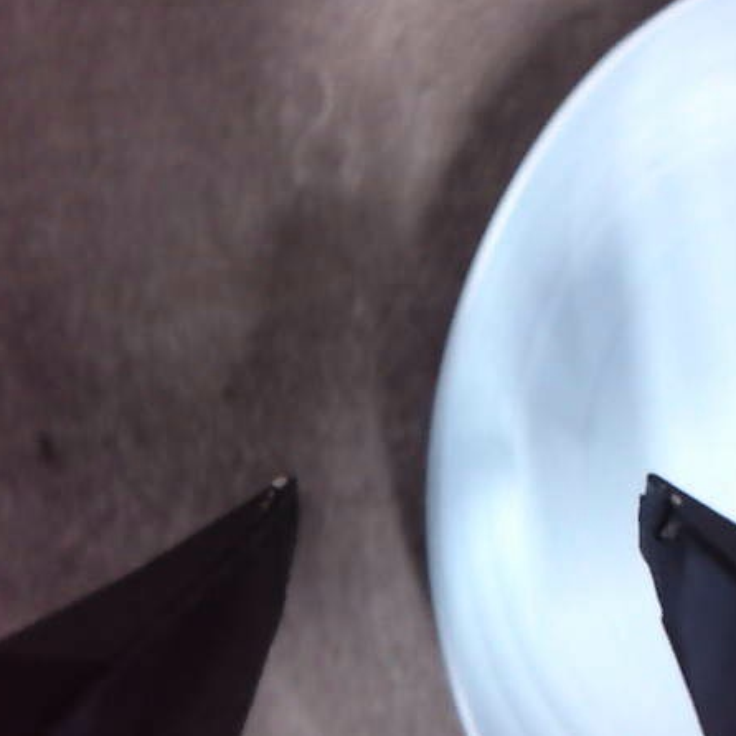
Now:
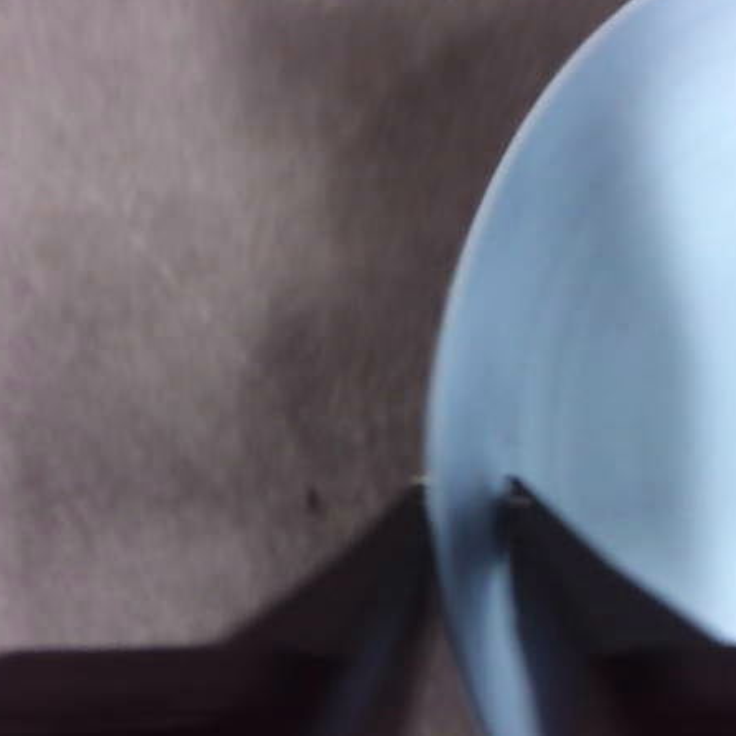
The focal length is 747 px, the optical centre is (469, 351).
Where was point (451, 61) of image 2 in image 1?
out of view
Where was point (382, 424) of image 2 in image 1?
[139, 352]
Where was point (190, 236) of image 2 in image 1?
out of view
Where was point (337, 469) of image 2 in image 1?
[79, 407]
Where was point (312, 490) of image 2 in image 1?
[44, 434]
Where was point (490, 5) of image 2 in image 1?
out of view
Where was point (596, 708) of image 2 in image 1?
on the gripper
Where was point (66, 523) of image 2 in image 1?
out of view
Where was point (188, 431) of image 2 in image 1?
out of view
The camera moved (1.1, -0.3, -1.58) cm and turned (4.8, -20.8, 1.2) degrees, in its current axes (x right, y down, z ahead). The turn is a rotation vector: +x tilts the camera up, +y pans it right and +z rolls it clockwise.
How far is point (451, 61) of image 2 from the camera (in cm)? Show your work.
Match in image 1: out of view, so can't triangulate
Depth by eye ≈ 16.1 cm
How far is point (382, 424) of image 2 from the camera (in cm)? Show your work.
Match in image 1: (139, 352)
Lens distortion: small
Corrected for the turn = (139, 352) rotated by (-4.8, 20.8, -1.2) degrees = (430, 416)
Parallax in x = 430 − 382 = 48 px
Pixels from centre = 430 − 469 = -39 px
Depth = (focal length × move right − pixels from centre × move ahead) ÷ parallax = (747 × 1.1 − (-39) × (-1.58)) ÷ 48 = (821.7 − 61.62) ÷ 48 = 760.08 ÷ 48 = 15.8 cm
